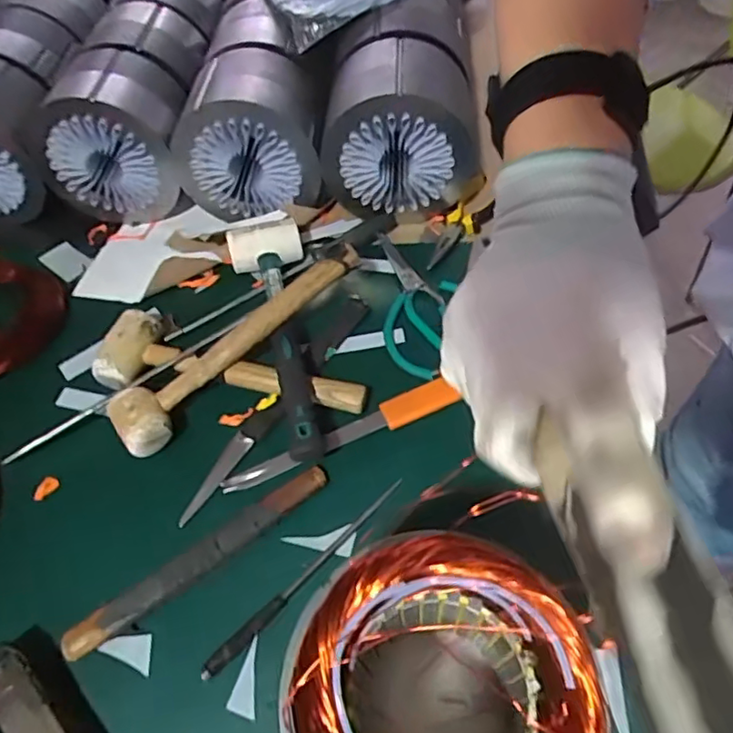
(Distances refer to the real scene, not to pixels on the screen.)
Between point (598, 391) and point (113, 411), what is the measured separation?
0.45 meters

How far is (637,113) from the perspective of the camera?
0.27 metres

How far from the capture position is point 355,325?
59.6 centimetres

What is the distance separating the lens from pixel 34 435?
21.26 inches

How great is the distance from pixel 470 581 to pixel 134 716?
0.30m

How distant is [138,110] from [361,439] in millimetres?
459

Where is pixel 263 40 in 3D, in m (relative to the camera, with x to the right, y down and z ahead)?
(-0.116, -0.370, 0.668)

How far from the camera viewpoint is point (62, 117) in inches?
24.11

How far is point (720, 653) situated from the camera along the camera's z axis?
0.14 meters

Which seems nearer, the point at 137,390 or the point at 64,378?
the point at 137,390

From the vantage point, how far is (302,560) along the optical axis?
1.573ft

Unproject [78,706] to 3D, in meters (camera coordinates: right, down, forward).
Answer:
(-0.207, 0.244, 0.422)

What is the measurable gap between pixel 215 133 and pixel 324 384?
294mm

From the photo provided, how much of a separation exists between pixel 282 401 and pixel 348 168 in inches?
10.62

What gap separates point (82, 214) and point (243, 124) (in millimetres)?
257

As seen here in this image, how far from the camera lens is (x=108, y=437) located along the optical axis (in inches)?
21.74

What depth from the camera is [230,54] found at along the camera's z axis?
2.087 feet

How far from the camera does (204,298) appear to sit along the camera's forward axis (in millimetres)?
639

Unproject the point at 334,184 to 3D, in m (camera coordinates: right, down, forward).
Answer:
(-0.036, -0.206, 0.667)

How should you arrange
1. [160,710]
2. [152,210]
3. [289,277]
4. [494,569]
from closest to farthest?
[494,569] < [160,710] < [289,277] < [152,210]

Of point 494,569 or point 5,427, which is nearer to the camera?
point 494,569

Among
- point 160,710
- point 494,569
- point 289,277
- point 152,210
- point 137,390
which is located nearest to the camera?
point 494,569

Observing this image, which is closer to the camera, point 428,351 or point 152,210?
point 428,351
